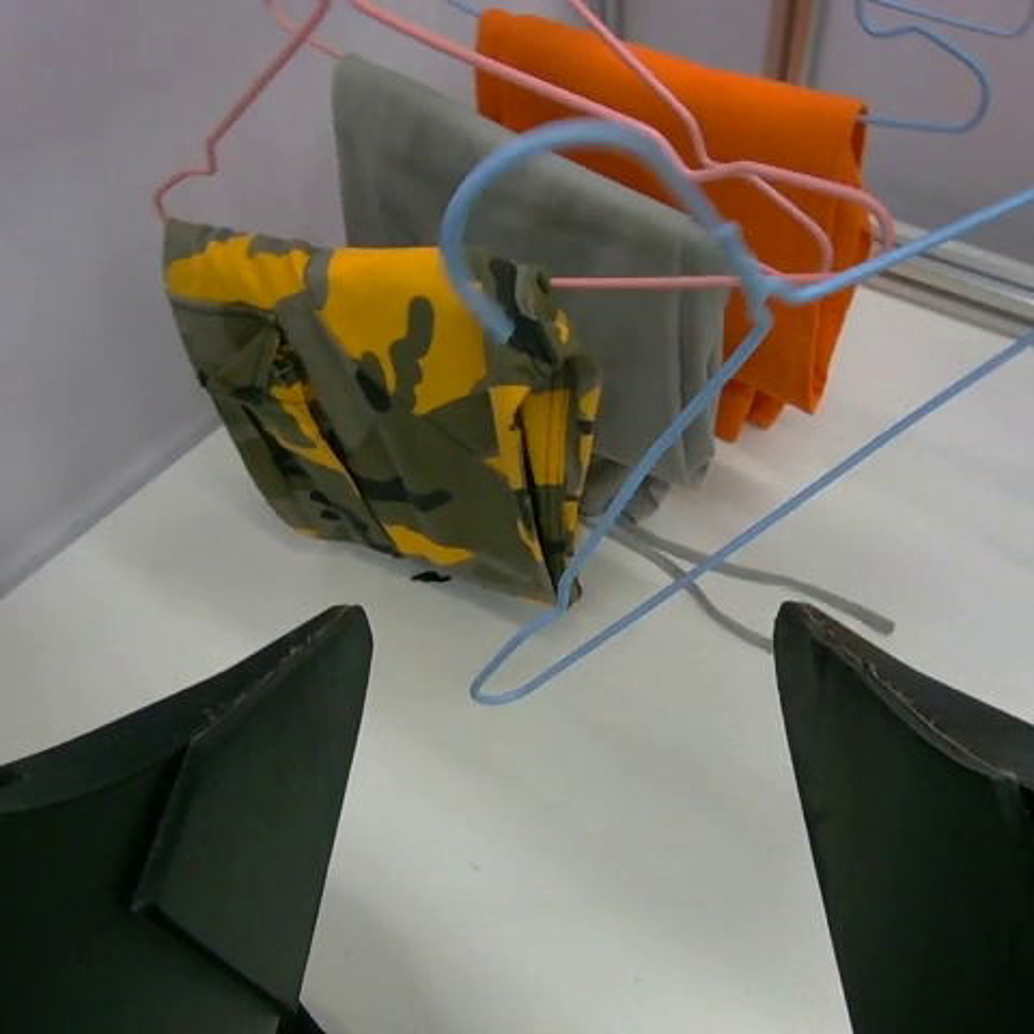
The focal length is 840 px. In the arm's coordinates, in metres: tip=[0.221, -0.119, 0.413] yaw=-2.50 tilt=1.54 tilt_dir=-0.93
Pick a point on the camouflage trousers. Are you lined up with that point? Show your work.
Camouflage trousers: at (395, 431)
Where the gripper would land if lowered vertically: (631, 1004)
Offset right in the picture ≈ -0.115 m
Offset up in the picture ≈ 0.252 m
Picture right, in the arm's axes = (cos(yaw), sin(yaw)) = (cos(-2.50), sin(-2.50)) = (-0.801, -0.598)
Picture up, in the arm's axes = (-sin(yaw), cos(yaw)) = (0.598, -0.801)
Move = offset right × picture right + offset up × picture up = -0.115 × (-0.801, -0.598) + 0.252 × (0.598, -0.801) = (0.243, -0.133) m
Target = tip + move = (0.221, -0.119) + (0.243, -0.133) = (0.464, -0.252) m
Length of the move = √(0.243² + (-0.133)²) = 0.277 m
Lined up (within 0.02 m)? 0.277 ≥ 0.02, so no
